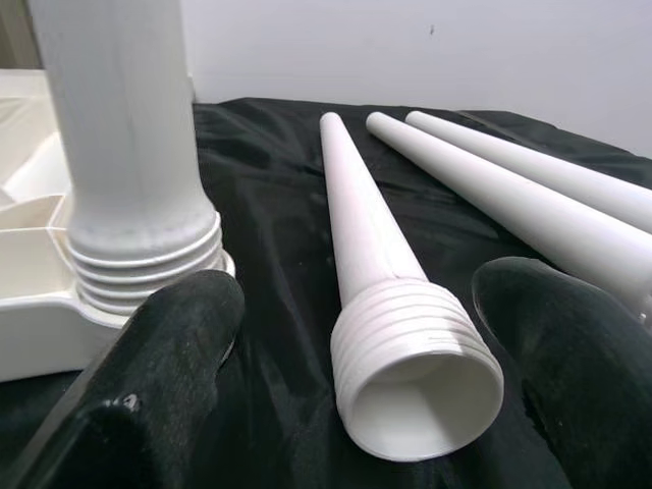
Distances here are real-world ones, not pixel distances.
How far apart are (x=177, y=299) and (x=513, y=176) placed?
252 millimetres

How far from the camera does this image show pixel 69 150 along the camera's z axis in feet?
0.379

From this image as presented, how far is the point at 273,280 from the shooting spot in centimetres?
19.4

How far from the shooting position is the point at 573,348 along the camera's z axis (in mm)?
67

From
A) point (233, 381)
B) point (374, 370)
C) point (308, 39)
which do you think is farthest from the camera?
point (308, 39)

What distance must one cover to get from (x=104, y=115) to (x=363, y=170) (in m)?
0.173

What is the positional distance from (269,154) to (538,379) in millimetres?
316

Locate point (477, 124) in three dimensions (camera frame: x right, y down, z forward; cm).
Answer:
(19.5, -14.9, 53.4)

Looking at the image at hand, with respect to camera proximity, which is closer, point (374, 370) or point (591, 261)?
point (374, 370)

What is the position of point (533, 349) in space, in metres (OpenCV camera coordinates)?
(0.039, 0.021, 0.078)

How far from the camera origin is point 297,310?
7.03 inches

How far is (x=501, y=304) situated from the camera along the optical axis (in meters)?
0.090

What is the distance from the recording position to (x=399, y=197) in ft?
1.010

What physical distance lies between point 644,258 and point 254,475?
176 millimetres

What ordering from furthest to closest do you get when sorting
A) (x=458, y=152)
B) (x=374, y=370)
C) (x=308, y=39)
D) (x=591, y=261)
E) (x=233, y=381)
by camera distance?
(x=308, y=39)
(x=458, y=152)
(x=591, y=261)
(x=233, y=381)
(x=374, y=370)

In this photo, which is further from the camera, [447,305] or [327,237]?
[327,237]

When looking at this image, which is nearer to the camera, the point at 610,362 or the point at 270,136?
the point at 610,362

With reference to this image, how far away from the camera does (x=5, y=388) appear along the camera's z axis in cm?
14.0

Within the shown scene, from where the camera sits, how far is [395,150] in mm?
415

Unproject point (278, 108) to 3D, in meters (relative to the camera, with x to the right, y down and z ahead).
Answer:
(-0.061, -0.163, 0.511)

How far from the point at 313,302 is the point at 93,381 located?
0.132m

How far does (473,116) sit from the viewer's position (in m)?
0.588

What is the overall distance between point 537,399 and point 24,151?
34.6 cm
